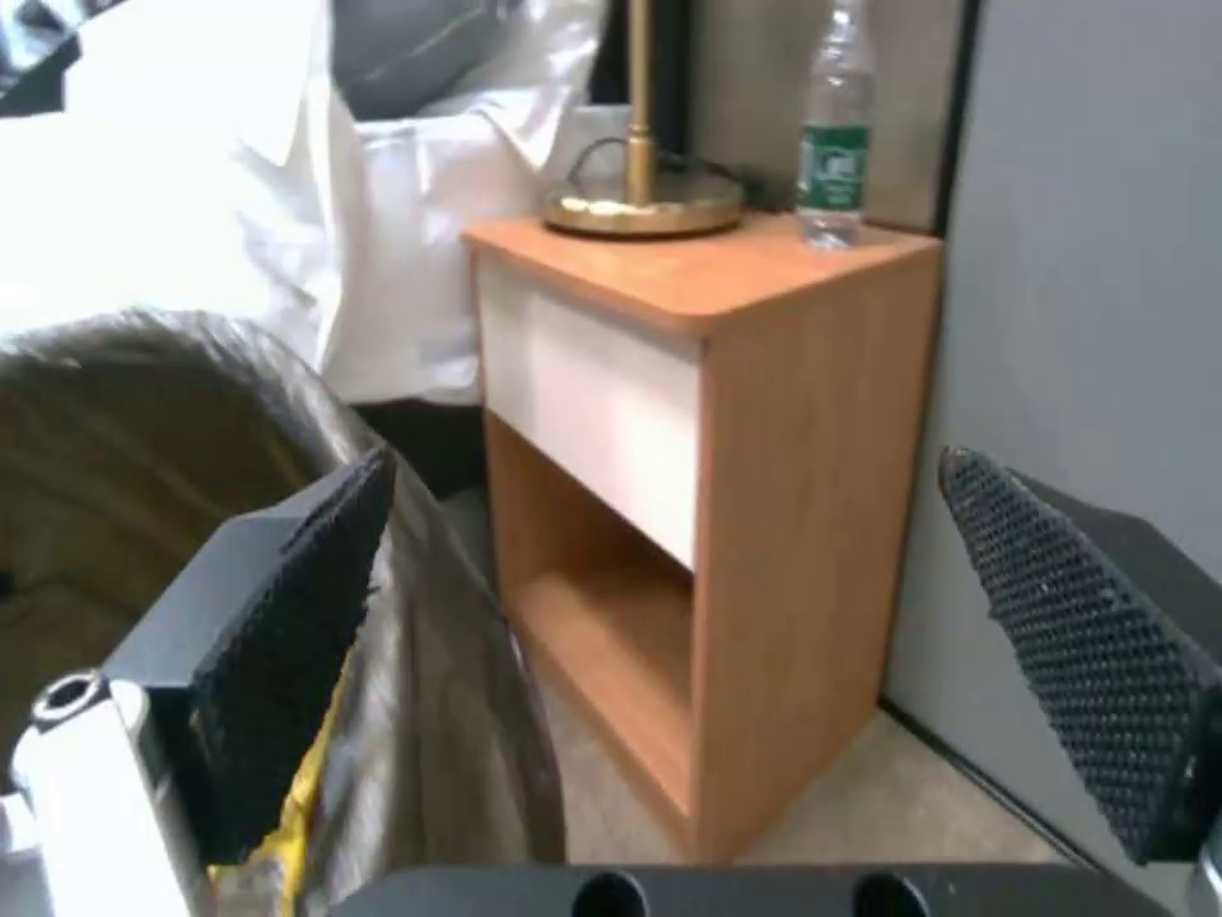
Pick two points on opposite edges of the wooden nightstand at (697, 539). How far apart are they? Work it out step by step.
True size ≈ 50.6 cm
Opposite edges: (497, 541), (902, 537)
Size in pixels = √((902 - 497)² + (541 - 537)²) = 405 px
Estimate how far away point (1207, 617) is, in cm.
7.3
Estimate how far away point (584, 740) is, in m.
0.76
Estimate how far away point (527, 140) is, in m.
0.71
